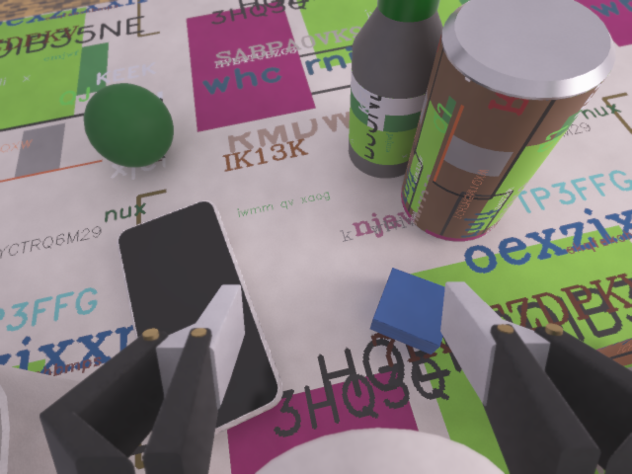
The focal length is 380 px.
In terms of distance to the camera, between the surface at column 477, row 163 and the phone seen at column 182, row 286 the larger belongs to the phone seen at column 182, row 286.
The depth of the ball seen at column 128, row 124 exceeds that of the block seen at column 411, row 311 by 4.0 cm.
As far as I can tell, the bottle seen at column 390, row 83 is 19.7 cm from the camera.
From the camera's viewpoint, the closer of the surface at column 446, row 149 and the can seen at column 499, row 108 is the can seen at column 499, row 108.
From the viewpoint of this photo, the surface at column 133, row 40 is 35.7 cm away.
